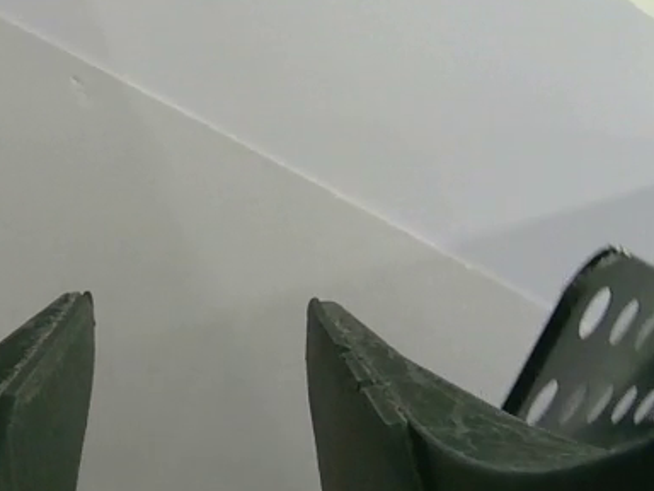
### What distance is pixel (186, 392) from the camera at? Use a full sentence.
From the look of it, pixel (186, 392) is 36 inches from the camera.

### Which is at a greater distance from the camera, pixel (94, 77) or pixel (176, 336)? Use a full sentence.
From the camera's viewpoint, the farther of pixel (94, 77) and pixel (176, 336) is pixel (176, 336).

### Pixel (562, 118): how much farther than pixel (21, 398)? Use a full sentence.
The depth of pixel (562, 118) exceeds that of pixel (21, 398) by 34 inches.

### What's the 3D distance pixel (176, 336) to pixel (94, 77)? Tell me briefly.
Straight-line distance, pixel (176, 336) to pixel (94, 77): 13 inches.

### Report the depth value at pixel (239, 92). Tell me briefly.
The camera depth at pixel (239, 92) is 31 inches.

